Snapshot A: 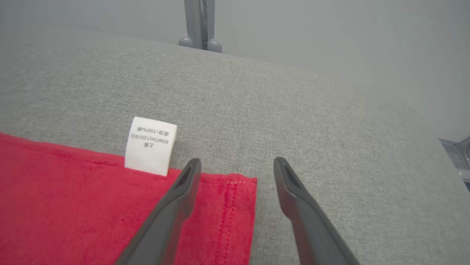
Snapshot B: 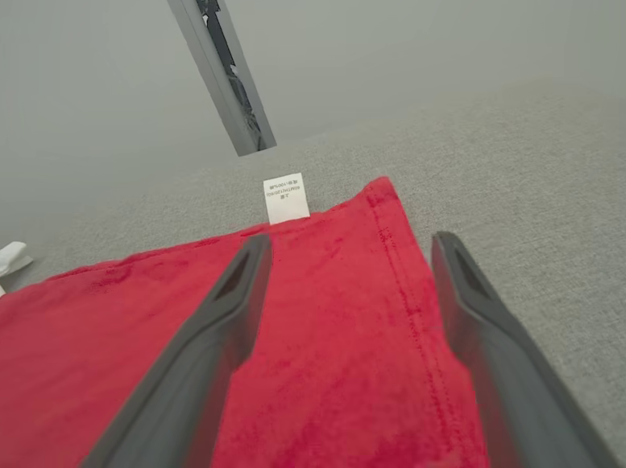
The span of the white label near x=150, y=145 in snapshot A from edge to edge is 1.0 inches.
